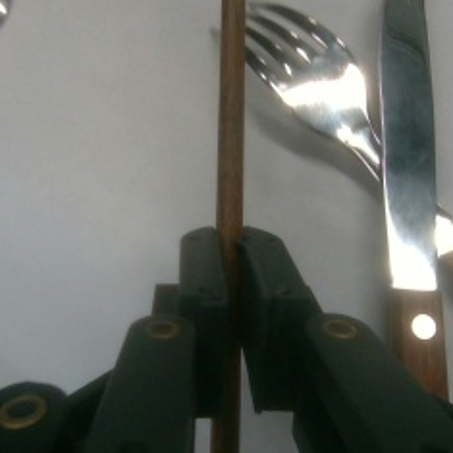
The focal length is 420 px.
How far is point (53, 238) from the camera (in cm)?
14.2
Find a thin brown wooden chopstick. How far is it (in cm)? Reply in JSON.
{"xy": [232, 45], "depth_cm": 11.2}
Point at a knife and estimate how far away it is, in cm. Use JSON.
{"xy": [407, 118], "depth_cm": 11.9}
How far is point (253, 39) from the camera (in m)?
0.131
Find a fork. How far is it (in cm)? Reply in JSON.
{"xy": [299, 60], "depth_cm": 12.4}
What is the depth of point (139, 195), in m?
0.140
